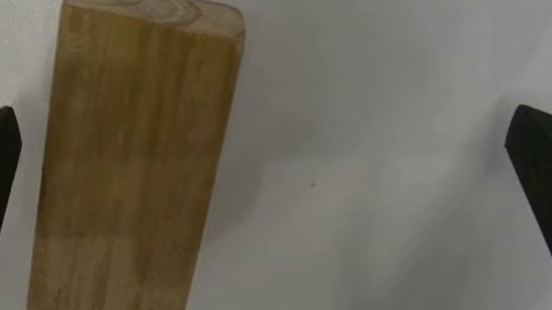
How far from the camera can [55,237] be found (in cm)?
11.0

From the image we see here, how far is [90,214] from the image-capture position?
0.109 meters

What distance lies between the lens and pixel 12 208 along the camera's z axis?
0.461 ft

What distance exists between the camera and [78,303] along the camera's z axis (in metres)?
0.116

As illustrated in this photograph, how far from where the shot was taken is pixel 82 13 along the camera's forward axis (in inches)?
3.79

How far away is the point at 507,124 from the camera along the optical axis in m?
0.140

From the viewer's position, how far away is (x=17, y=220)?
0.142 m

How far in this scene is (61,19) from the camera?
0.318 feet

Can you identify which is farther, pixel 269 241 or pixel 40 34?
pixel 269 241

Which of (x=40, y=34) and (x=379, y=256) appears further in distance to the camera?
(x=379, y=256)

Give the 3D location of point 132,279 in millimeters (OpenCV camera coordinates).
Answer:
(-26, 22, 114)

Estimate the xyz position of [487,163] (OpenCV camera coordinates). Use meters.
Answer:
(0.045, 0.002, 0.143)

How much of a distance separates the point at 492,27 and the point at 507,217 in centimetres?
4.4

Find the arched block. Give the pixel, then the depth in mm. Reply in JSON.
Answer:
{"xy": [135, 162], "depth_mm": 106}

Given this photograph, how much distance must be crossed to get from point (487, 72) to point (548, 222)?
0.035 metres

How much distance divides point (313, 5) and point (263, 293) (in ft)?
0.221
